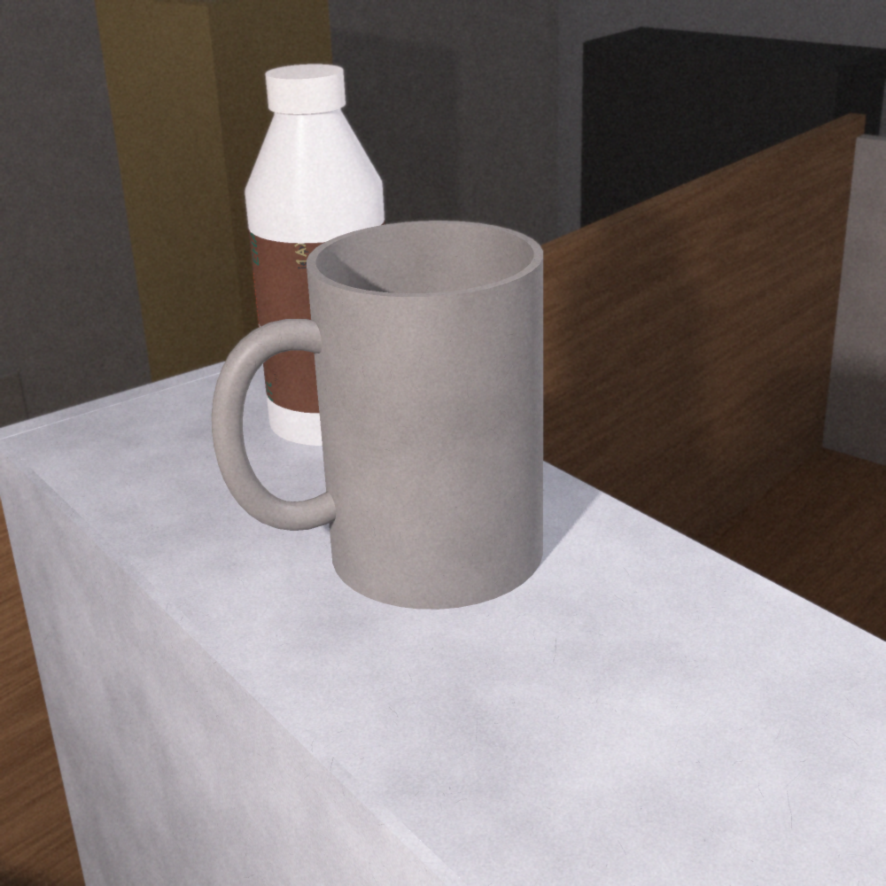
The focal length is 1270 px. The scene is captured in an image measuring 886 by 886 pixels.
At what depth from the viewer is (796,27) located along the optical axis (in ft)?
13.25

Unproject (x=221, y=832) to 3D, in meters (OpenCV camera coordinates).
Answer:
(-0.078, 0.138, 0.451)

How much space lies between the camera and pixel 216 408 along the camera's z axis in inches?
15.74

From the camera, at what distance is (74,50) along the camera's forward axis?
316.5 centimetres

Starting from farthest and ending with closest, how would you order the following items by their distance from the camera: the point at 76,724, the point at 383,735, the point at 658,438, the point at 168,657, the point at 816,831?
the point at 658,438 > the point at 76,724 > the point at 168,657 > the point at 383,735 > the point at 816,831

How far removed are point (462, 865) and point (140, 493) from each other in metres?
0.24

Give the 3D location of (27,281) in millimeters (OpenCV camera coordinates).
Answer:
(-1059, -412, 3239)

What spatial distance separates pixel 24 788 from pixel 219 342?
1.05 m

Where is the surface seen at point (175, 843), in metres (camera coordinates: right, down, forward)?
(-0.106, 0.158, 0.503)

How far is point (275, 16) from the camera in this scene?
1.68m

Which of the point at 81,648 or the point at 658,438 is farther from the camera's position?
the point at 658,438

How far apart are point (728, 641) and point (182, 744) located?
0.649 ft

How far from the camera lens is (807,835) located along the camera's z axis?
0.33 meters

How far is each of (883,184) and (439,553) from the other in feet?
4.38

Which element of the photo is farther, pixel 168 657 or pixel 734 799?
pixel 168 657

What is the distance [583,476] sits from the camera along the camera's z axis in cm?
129.9

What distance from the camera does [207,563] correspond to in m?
0.45

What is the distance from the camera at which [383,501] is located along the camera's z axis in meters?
0.41

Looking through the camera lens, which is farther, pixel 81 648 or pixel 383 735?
pixel 81 648

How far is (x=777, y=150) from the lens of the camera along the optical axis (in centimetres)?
144.3

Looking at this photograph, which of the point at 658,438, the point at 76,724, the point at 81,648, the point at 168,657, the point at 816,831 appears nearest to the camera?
the point at 816,831

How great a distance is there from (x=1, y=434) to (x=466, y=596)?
0.24 metres

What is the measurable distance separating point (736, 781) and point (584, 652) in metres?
0.07
